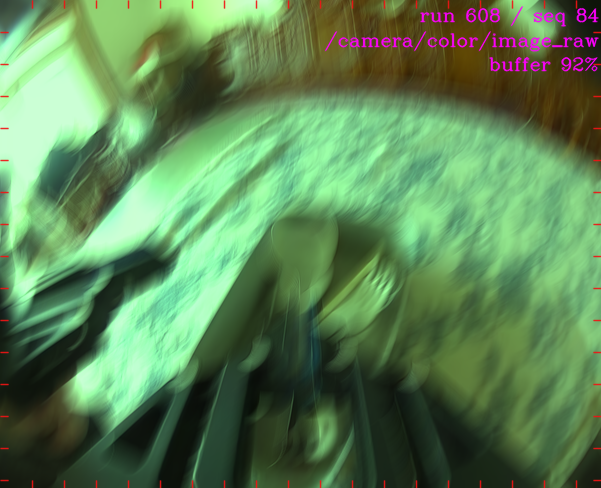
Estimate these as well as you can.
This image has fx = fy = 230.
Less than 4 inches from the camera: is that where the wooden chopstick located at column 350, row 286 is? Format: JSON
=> {"estimate": false}
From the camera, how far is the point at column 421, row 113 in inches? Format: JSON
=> {"estimate_in": 15.4}
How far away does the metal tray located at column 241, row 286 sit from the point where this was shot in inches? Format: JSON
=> {"estimate_in": 7.1}
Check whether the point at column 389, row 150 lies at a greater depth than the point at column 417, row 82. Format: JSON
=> {"estimate": false}
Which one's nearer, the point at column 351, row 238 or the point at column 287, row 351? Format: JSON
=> {"estimate": "point at column 287, row 351"}
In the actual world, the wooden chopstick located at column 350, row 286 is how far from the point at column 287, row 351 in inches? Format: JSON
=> {"estimate_in": 4.4}
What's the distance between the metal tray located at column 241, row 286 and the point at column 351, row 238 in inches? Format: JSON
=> {"estimate_in": 4.1}
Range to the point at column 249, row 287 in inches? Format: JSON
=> {"estimate_in": 7.5}
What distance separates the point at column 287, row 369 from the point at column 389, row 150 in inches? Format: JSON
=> {"estimate_in": 13.9}
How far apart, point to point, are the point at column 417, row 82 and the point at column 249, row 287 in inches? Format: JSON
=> {"estimate_in": 47.1}
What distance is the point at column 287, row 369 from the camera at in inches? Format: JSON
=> {"estimate_in": 3.0}
